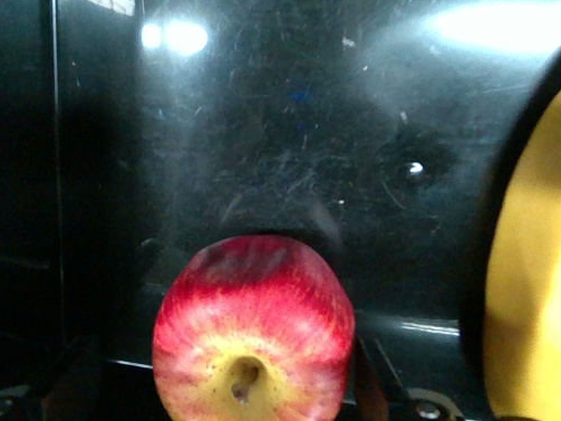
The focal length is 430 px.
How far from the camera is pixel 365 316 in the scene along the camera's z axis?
7.46 inches

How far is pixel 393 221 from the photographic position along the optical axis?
0.177m

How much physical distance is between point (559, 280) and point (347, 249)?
0.239 feet

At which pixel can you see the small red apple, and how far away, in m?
(253, 344), 0.125 m

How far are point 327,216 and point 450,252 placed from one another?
0.051 meters

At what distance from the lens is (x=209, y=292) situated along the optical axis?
0.426 feet

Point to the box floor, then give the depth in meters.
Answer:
(283,126), 0.170 meters

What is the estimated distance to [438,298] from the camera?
0.604ft

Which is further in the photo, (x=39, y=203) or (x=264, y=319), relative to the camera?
(x=39, y=203)

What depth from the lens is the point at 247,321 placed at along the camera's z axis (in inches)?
4.93

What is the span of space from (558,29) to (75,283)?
0.220m

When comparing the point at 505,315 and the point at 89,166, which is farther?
the point at 89,166

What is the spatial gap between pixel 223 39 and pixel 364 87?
5.6 centimetres

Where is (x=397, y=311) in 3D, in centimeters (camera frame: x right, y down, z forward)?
(4.9, 4.2, 18.7)

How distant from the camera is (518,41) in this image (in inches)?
6.09

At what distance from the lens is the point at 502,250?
0.160m

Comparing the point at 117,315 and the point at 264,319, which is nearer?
the point at 264,319

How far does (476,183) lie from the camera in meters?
0.170

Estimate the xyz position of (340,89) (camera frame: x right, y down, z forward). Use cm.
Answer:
(2.3, -4.6, 16.4)
